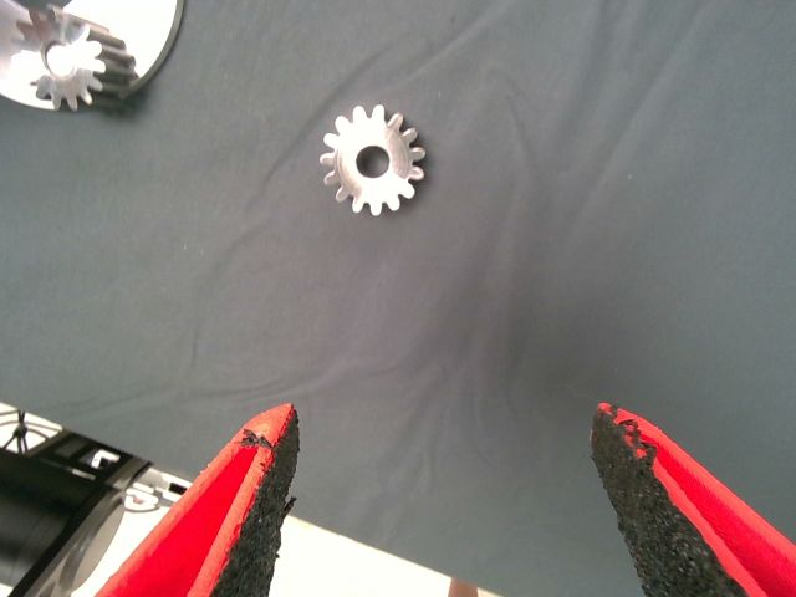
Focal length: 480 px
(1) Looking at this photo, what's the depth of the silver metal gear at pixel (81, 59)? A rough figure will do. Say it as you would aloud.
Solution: Nine inches
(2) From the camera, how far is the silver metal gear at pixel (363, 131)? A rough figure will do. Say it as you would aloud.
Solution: Nine inches
